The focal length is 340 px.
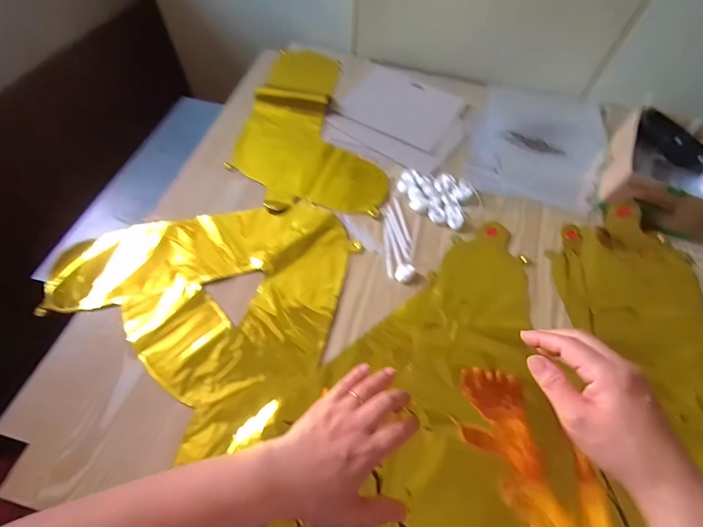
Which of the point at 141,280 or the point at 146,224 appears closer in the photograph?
the point at 141,280

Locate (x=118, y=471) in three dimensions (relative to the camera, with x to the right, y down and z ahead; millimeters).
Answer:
(-216, 193, 317)

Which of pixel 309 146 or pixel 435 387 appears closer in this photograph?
pixel 435 387

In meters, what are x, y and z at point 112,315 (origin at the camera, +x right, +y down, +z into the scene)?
(-0.274, 0.059, 0.391)

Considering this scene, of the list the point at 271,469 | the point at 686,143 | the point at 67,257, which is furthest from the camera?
the point at 686,143

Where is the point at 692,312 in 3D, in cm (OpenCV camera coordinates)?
(42.5, 6.1, 42.6)

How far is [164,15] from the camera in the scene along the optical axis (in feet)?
2.690

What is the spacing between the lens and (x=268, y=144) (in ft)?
1.794

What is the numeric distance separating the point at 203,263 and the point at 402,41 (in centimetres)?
60.4

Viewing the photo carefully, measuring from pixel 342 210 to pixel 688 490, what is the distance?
0.424m

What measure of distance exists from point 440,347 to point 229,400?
0.235m

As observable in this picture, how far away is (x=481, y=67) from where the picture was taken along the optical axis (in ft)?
2.282

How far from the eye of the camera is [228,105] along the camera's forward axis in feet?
1.943

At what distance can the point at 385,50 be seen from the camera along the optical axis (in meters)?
0.713

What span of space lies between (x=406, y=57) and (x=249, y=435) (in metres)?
0.747

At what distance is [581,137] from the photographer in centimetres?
59.6

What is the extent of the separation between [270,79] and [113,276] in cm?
42.8

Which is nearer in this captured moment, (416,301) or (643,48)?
(416,301)

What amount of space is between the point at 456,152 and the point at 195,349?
1.608 feet

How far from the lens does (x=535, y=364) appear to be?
0.963 feet

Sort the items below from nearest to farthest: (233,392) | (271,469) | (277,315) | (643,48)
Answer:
(271,469), (233,392), (277,315), (643,48)

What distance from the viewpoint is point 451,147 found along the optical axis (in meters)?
0.581

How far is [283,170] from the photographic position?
528 millimetres
